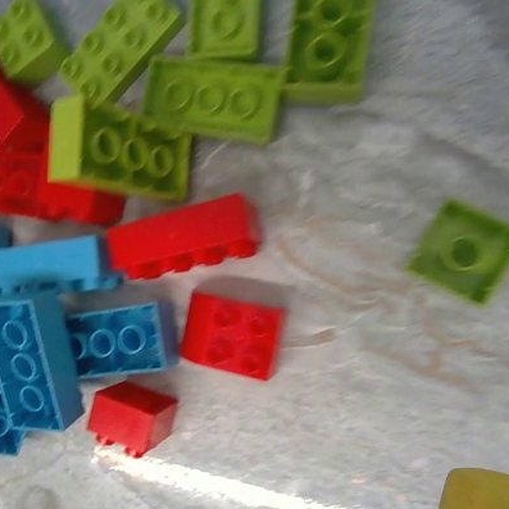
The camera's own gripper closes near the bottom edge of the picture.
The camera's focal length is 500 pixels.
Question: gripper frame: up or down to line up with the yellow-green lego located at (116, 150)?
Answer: Shift up.

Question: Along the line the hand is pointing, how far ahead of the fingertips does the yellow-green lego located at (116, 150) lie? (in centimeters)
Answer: Estimated 14 cm.

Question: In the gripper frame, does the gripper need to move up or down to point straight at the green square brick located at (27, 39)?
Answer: It's up in the gripper's frame.

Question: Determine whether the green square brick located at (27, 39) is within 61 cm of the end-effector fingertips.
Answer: Yes.

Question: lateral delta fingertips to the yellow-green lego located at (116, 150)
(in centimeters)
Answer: About 3 cm left, I think.

